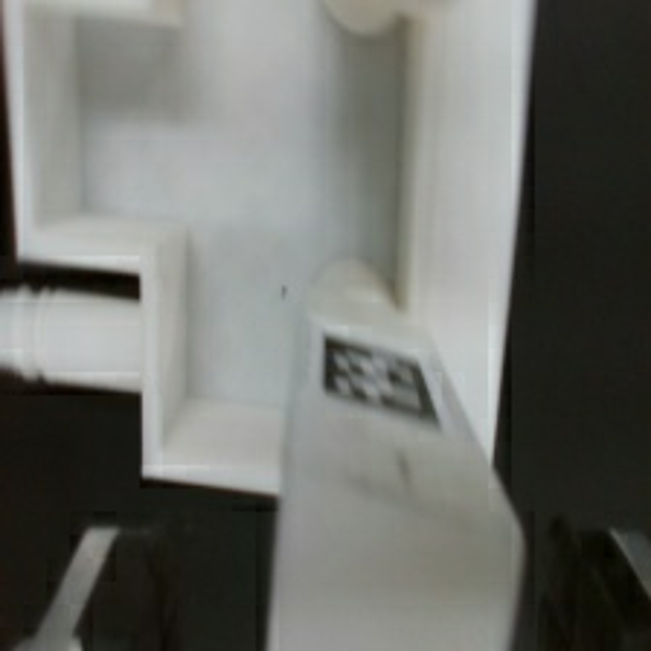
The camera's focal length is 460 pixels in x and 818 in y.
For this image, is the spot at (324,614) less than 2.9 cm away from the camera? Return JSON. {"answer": false}
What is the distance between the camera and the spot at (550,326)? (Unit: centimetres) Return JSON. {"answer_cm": 14.4}
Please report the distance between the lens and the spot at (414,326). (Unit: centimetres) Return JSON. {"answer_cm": 11.5}
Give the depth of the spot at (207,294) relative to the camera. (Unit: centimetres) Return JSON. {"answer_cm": 14.2}
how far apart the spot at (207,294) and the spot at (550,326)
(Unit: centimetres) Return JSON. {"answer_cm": 10.7}
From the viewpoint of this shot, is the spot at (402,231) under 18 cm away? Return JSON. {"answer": true}
